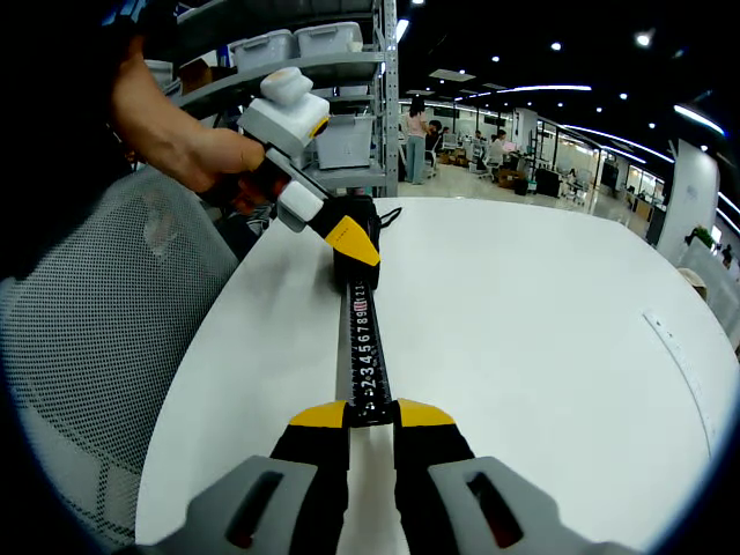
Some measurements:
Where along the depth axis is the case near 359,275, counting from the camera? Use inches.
8.9
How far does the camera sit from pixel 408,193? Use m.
3.328
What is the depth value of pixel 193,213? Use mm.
253
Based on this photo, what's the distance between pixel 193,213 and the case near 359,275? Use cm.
24.7
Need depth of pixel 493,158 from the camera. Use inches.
159.7
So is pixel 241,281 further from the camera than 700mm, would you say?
No
